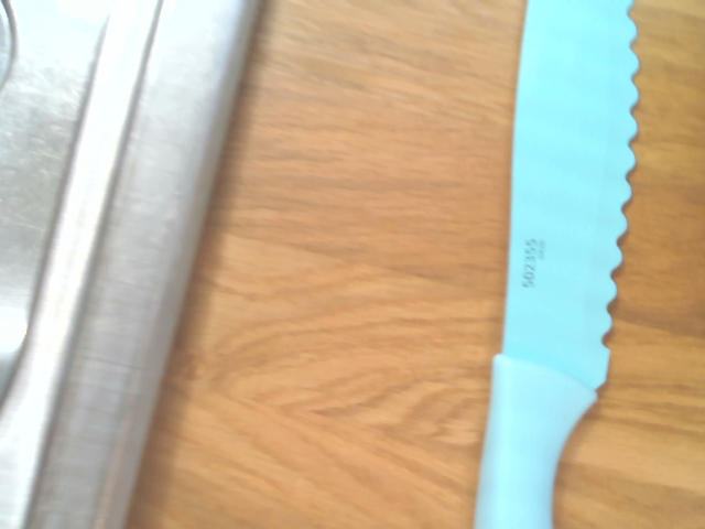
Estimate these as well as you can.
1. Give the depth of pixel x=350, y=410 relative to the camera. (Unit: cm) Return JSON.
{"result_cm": 22.2}
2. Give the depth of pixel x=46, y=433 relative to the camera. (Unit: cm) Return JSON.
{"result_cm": 19.9}
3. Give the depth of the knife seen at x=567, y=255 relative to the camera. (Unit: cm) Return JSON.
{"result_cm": 22.1}
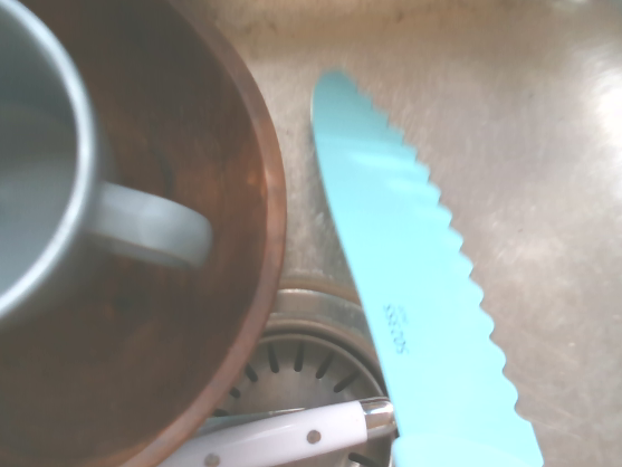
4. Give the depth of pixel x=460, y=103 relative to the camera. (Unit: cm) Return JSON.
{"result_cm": 24.5}
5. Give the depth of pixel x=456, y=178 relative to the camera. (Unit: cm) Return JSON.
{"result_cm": 24.2}
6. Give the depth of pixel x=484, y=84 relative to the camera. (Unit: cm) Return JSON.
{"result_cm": 24.6}
